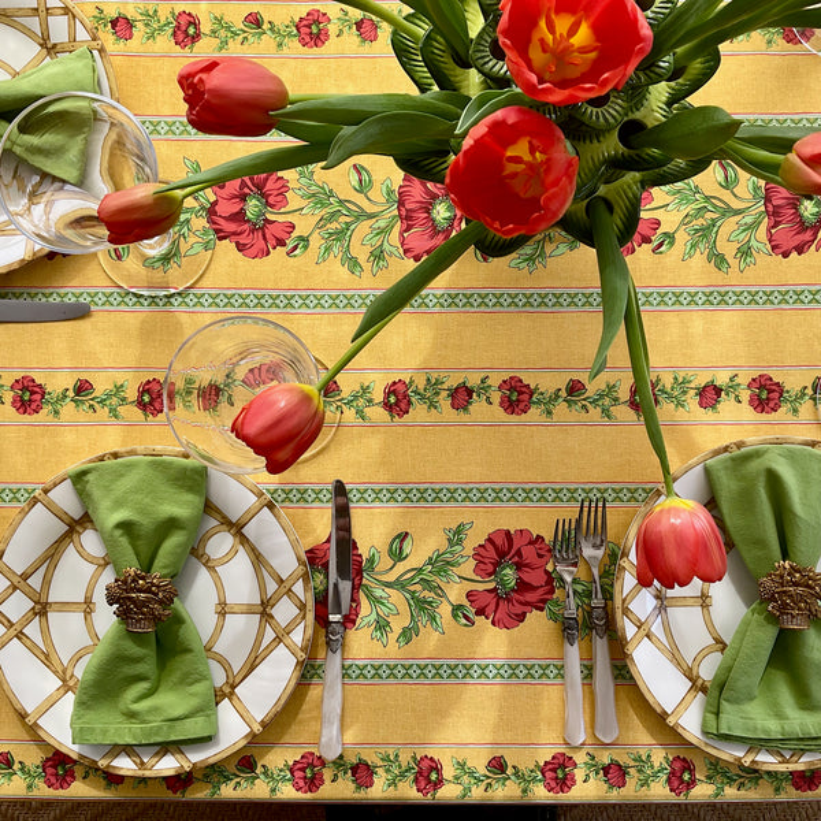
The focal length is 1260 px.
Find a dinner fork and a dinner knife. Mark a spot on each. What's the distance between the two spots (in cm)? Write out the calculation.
Dinner fork: pixel (598, 615), depth ≈ 104.0 cm
Dinner knife: pixel (335, 624), depth ≈ 104.1 cm
Gap across the image ≈ 21.7 cm
Depth gap = 104.1 − 104.0 = 0.1 cm
Straight-line distance = √(gap across the image² + depth gap²) = √(21.7² + 0.1²) = 21.7 cm
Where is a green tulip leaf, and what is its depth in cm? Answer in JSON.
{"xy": [366, 108], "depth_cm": 77.8}
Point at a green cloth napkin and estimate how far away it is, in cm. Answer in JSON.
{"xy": [162, 656], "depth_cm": 103.1}
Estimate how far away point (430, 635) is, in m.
1.055
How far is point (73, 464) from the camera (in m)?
1.070
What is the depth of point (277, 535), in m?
1.039
